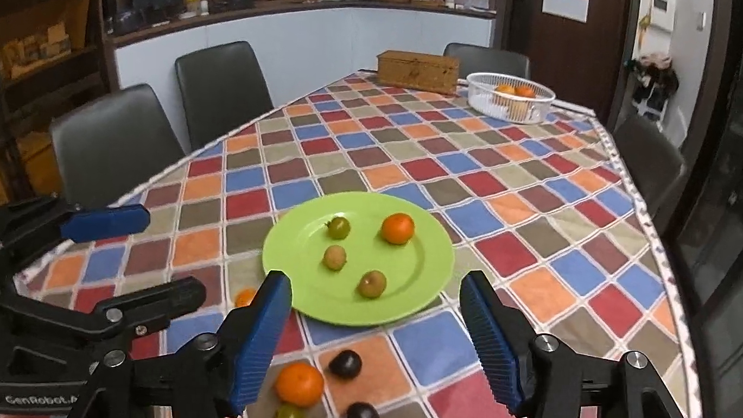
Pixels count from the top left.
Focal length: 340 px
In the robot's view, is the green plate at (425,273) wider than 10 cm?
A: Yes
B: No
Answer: A
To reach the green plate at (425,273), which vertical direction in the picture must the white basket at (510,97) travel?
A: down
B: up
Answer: A
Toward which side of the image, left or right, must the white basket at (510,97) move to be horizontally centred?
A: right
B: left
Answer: B
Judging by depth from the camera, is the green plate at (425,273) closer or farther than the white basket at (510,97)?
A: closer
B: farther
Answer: A
